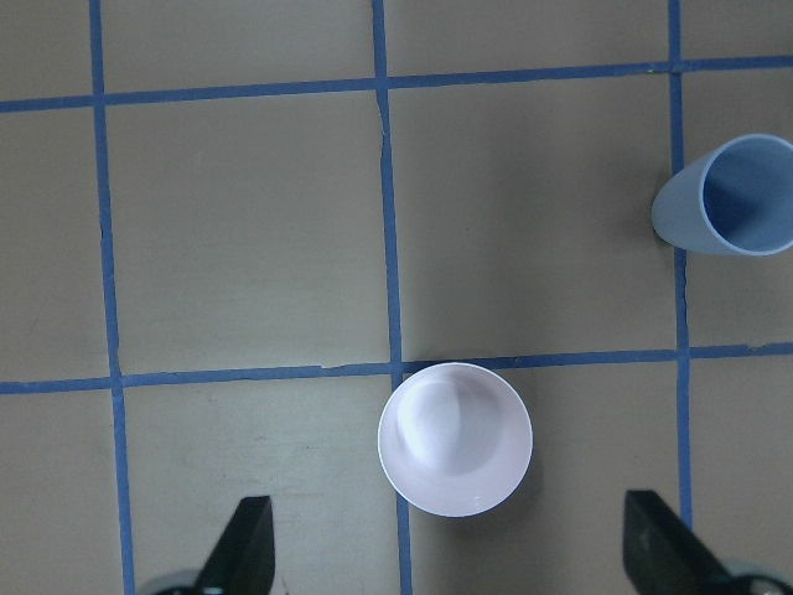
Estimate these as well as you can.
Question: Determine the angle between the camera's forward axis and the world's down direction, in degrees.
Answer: 2

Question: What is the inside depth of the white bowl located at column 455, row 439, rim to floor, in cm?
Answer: 4.1

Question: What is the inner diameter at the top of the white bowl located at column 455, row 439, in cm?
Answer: 11.2

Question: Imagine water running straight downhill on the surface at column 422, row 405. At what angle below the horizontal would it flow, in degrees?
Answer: 6

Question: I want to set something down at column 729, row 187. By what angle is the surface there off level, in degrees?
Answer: 79

